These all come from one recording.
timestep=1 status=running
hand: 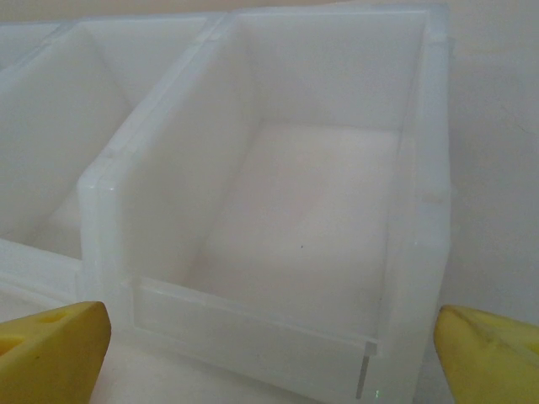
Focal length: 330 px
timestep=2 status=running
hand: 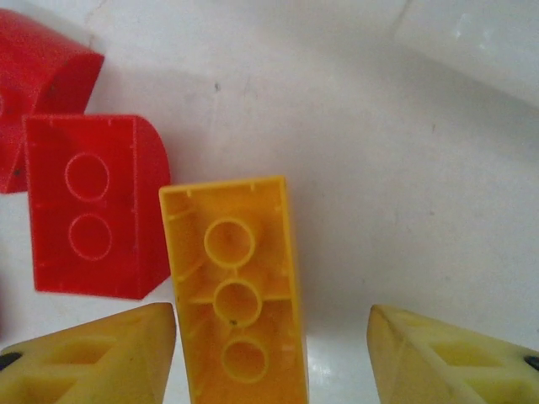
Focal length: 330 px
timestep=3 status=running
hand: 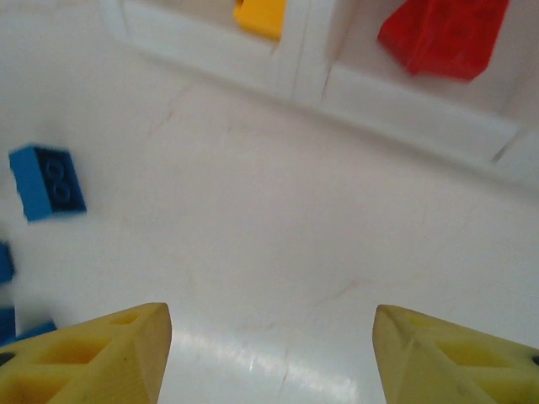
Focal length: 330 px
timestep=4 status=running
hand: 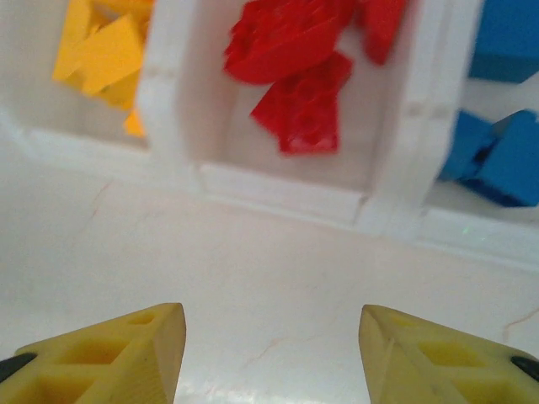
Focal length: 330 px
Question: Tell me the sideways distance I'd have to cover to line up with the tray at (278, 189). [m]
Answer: 0.003 m right

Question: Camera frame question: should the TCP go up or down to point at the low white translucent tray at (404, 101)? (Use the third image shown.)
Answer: up

